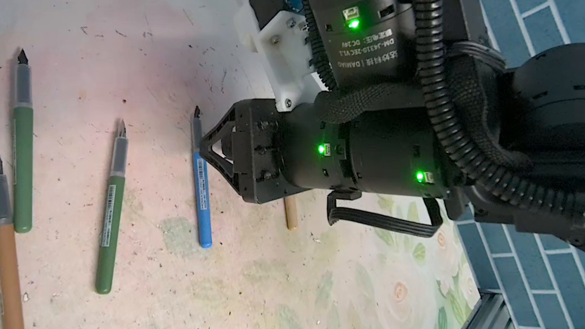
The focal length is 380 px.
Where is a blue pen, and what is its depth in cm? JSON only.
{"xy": [205, 216], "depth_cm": 32.2}
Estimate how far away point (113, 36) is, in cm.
32.1
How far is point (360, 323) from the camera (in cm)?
41.9
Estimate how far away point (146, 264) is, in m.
0.290
